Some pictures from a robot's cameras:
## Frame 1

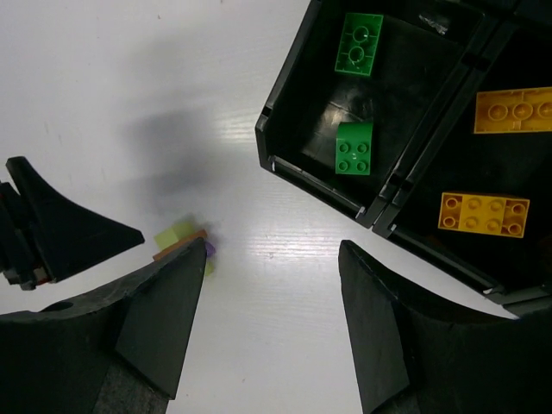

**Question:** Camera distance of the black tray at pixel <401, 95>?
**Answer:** 11.7 inches.

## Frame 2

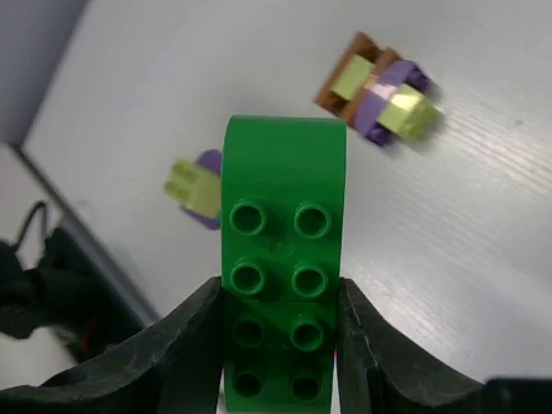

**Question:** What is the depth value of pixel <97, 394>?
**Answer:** 2.5 inches.

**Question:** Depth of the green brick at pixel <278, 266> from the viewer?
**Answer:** 5.0 inches.

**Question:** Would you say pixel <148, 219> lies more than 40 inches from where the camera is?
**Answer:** No.

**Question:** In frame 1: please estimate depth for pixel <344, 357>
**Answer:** 14.4 inches.

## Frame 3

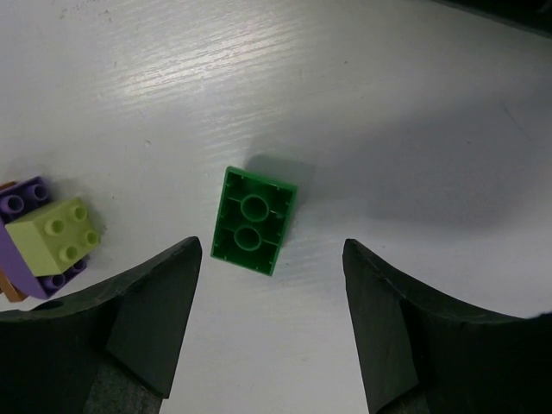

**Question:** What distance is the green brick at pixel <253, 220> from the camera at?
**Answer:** 5.9 inches.

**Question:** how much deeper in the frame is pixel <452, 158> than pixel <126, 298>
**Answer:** 2.3 inches.

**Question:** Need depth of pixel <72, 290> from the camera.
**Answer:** 8.6 inches.

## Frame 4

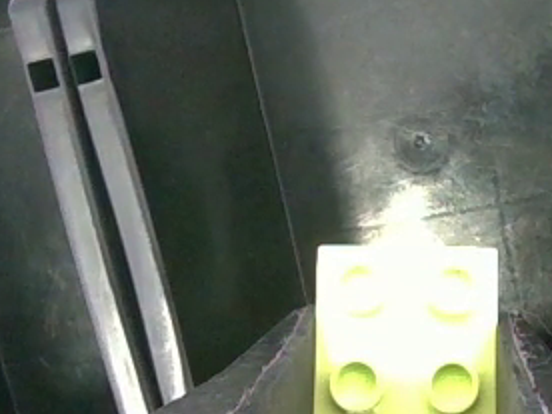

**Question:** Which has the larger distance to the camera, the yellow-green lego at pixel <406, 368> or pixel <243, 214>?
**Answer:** Pixel <243, 214>.

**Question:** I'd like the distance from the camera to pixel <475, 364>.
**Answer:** 5.2 inches.

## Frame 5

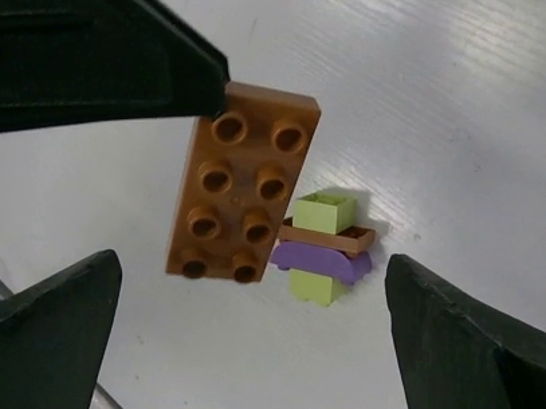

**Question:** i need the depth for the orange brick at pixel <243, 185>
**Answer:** 5.4 inches.

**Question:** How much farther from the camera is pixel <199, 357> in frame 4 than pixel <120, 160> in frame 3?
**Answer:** 1.0 inches.

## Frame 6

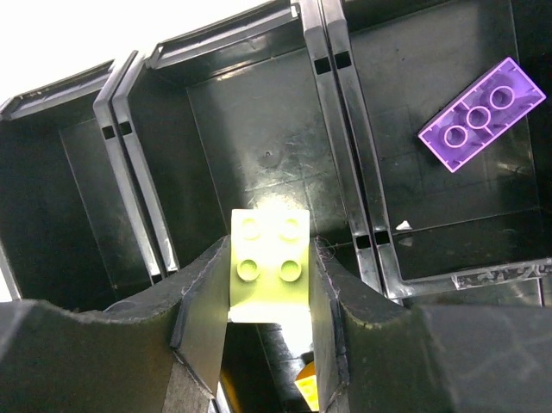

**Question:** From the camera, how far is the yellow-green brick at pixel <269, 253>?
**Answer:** 5.5 inches.

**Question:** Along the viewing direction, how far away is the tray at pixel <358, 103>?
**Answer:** 6.3 inches.

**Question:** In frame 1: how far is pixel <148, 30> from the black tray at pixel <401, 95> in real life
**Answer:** 11.2 inches.

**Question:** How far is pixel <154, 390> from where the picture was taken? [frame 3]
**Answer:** 4.0 inches.

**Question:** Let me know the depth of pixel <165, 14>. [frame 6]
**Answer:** 9.3 inches.

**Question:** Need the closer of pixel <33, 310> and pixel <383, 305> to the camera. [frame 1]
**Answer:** Pixel <383, 305>.

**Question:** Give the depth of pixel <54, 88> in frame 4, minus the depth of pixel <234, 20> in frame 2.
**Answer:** -12.5 inches.

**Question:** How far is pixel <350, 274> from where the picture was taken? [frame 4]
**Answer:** 5.6 inches.

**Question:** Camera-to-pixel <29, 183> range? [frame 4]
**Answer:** 11.4 inches.

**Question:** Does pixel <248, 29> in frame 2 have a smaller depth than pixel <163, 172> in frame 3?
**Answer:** No.

